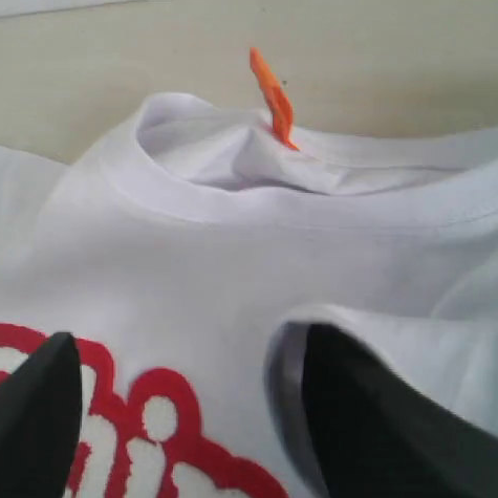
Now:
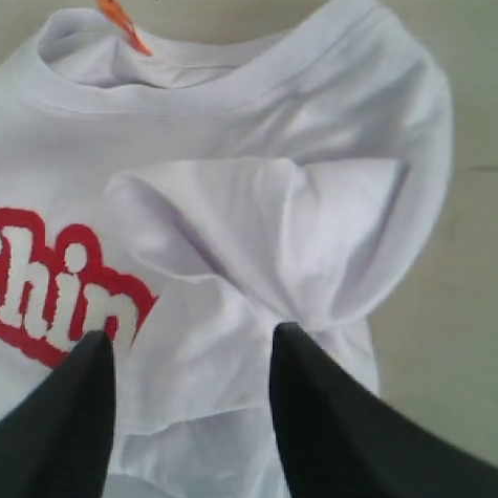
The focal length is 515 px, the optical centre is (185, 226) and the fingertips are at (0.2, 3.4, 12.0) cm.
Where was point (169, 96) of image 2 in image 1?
[330, 206]
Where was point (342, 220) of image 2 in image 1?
out of view
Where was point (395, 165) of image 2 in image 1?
out of view
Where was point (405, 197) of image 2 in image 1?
out of view
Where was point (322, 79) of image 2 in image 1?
out of view
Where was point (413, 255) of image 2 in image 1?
out of view
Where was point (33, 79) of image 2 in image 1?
[129, 174]
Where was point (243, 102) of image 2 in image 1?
[460, 221]
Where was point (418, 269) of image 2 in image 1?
out of view
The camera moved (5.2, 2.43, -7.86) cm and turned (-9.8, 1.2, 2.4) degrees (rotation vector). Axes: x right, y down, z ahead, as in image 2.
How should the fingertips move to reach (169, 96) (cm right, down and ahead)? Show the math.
Match in image 1: (330, 206)
Lens distortion: small
Corrected for the turn = (330, 206) rotated by (9.8, -1.2, -2.4) degrees = (319, 111)
Disparity in x = 319 - 169 = 150 px
Pixels from centre = 319 - 185 = 134 px
Depth = (focal length * move right - pixels from centre * move ahead) / disparity = (515 * 5.2 - 134 * (-7.86)) / 150 = (2678 - (-1053.24)) / 150 = 3731.24 / 150 = 24.9 cm
Right of the camera = (x - centre x) * depth / focal length = (169 - 185) * 24.9 / 515 = -0.8 cm
Down from the camera = (y - centre y) * depth / focal length = (96 - 226) * 24.9 / 515 = -6.3 cm
Offset = (right, down, depth) - fingertips = (-0.8, -6.3, 24.9) - (0.2, 3.4, 12.0) = (-1.0, -9.7, 12.9) cm
Is that point where the fingertips would close? no
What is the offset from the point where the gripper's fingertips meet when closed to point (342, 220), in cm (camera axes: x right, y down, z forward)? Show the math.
Match in image 1: out of view, so can't triangulate
Depth by eye: about 17.6 cm
Right of the camera = (x - centre x) * depth / focal length = (342 - 185) * 17.6 / 515 = 5.4 cm
Down from the camera = (y - centre y) * depth / focal length = (220 - 226) * 17.6 / 515 = -0.2 cm
Offset = (right, down, depth) - fingertips = (5.4, -0.2, 17.6) - (0.2, 3.4, 12.0) = (5.2, -3.6, 5.6) cm
Is that point where the fingertips would close? no
